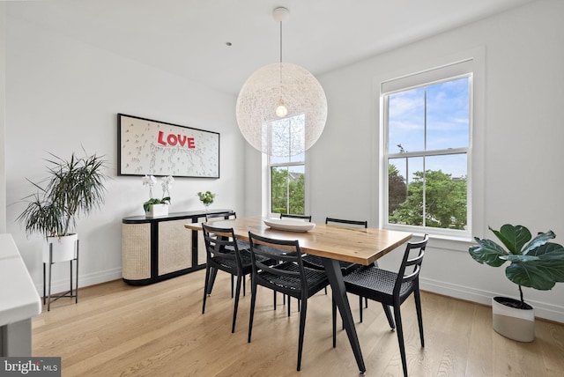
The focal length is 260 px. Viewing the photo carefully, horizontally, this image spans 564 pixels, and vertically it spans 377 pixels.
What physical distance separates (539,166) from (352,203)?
1763 mm

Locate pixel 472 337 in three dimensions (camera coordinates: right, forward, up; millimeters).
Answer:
(1451, 1951, -1136)

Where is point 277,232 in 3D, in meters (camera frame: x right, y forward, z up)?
(-0.04, 2.12, -0.37)

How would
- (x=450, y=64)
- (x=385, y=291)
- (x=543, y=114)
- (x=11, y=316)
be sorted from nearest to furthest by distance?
(x=11, y=316) → (x=385, y=291) → (x=543, y=114) → (x=450, y=64)

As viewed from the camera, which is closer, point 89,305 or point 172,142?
point 89,305

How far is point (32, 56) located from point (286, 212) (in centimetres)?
351

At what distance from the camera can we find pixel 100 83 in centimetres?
300

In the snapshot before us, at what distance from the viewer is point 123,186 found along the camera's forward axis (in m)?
3.21

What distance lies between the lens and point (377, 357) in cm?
173

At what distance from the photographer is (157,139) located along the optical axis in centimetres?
346

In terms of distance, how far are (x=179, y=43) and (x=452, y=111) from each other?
122 inches

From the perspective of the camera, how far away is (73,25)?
8.42 feet

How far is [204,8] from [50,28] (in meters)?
1.69

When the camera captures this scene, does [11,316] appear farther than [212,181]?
No

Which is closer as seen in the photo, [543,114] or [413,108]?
[543,114]

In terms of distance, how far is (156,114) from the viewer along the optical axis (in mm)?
3484

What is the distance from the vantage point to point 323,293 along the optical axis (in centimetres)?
275

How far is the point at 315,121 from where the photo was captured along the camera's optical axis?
2.19 meters

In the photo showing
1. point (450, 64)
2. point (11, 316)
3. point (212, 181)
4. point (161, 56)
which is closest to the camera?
point (11, 316)

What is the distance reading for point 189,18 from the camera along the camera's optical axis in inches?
97.2

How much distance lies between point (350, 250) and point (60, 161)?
3.09 m

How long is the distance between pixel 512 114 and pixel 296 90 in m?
2.00

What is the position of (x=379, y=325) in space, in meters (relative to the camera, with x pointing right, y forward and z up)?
(0.80, 2.12, -1.13)
